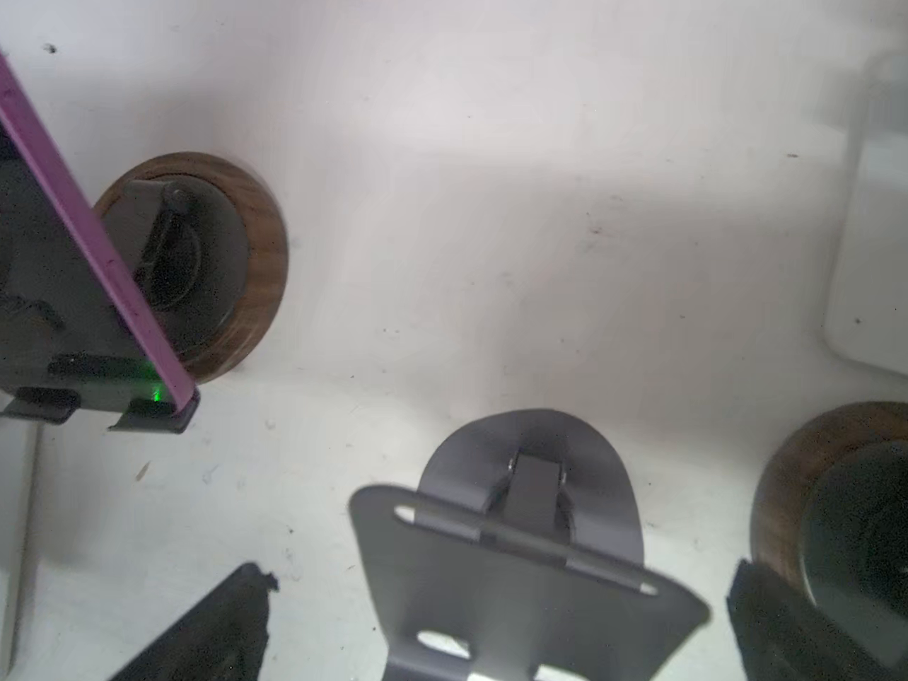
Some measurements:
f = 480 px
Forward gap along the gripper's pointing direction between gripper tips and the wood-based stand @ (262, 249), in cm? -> About 12.1 centimetres
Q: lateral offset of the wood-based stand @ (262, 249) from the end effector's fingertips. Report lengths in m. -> 0.099 metres to the left
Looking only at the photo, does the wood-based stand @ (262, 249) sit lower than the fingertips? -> No
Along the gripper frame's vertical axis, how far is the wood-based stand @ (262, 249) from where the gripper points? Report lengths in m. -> 0.024 metres up
